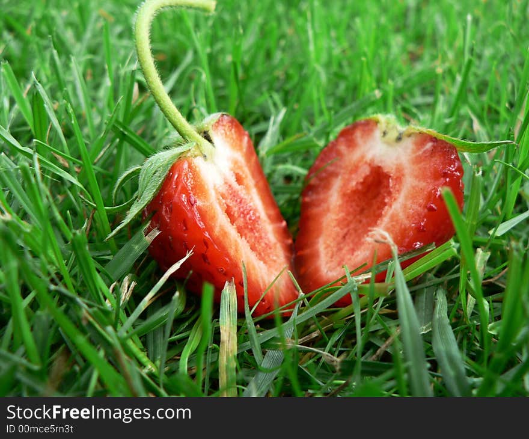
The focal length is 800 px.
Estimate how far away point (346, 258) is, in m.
0.140
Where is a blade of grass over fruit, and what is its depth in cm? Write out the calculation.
Location: (470, 265)
Edges: (448, 189), (486, 364)
Apparent size = √((486 - 448)² + (364 - 189)²) = 179 px
True size ≈ 2.6 cm
Depth = focal length · true size / apparent size = 800 · 2.6 / 179 = 11.6 cm
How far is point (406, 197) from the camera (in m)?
0.138
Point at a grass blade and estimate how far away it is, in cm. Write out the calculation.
Location: (228, 341)
Edges: (227, 396), (228, 282)
Apparent size = √((228 - 227)² + (396 - 282)²) = 114 px
True size ≈ 1.8 cm
Depth = focal length · true size / apparent size = 800 · 1.8 / 114 = 12.6 cm
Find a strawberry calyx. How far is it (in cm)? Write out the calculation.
Location: (410, 130)
Edges: (364, 118), (516, 144)
Apparent size = √((516 - 364)² + (144 - 118)²) = 154 px
True size ≈ 2.8 cm
Depth = focal length · true size / apparent size = 800 · 2.8 / 154 = 14.5 cm
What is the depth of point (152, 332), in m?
0.129
